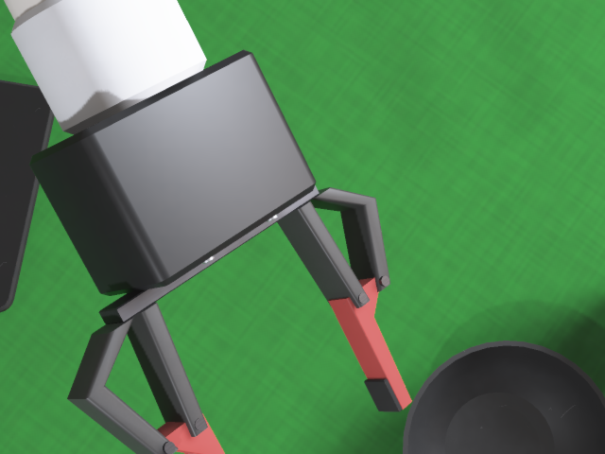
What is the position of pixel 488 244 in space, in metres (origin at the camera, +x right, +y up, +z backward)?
(0.119, -0.011, -0.655)

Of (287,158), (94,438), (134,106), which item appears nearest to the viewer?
(134,106)

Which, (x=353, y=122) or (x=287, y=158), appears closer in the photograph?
(x=287, y=158)

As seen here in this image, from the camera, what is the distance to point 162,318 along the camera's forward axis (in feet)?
1.23

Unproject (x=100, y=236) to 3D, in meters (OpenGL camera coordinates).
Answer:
(-0.074, -0.004, -0.374)

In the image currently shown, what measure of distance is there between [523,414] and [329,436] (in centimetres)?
12.1

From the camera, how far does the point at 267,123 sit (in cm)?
39.5

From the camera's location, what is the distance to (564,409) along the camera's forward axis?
2.044ft

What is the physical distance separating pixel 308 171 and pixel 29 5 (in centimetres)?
12.2

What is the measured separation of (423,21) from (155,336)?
14.98 inches

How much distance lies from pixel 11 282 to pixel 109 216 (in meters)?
0.30

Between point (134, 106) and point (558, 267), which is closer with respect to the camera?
point (134, 106)

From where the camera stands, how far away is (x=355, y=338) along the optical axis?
0.44 m

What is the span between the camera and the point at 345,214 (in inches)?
17.79

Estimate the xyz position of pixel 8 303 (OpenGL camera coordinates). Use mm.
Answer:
(-184, -48, -639)

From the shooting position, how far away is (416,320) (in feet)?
2.12

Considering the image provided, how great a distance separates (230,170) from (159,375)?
0.08 m

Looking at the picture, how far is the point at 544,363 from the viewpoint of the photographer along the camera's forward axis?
2.014 ft

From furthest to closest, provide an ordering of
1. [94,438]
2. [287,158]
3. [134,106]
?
[94,438] → [287,158] → [134,106]

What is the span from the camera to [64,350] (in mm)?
641

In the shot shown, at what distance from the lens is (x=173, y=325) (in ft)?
2.11

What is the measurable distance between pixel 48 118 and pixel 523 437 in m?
0.36
